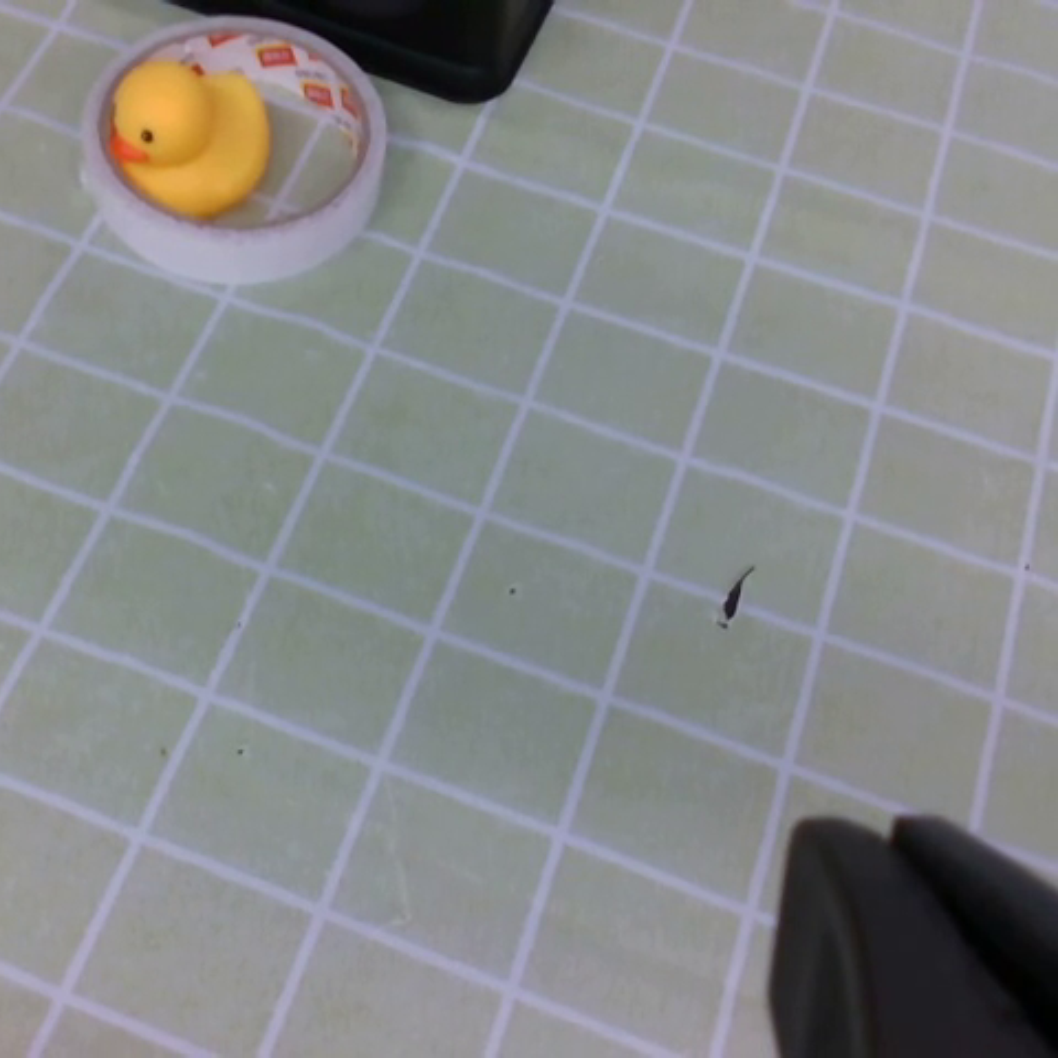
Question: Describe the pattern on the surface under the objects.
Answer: Pale lines forming a grid on green

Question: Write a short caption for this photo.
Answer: Toy resting on a checked tablecloth

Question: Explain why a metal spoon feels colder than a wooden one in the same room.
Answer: Metal conducts heat away from your hand faster than wood does.

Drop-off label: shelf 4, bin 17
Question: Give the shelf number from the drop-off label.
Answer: The shelf number is 4.

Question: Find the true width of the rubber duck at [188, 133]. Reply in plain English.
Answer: The rubber duck at [188, 133]: about 0.050 metres.

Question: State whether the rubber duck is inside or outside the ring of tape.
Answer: Inside the ring

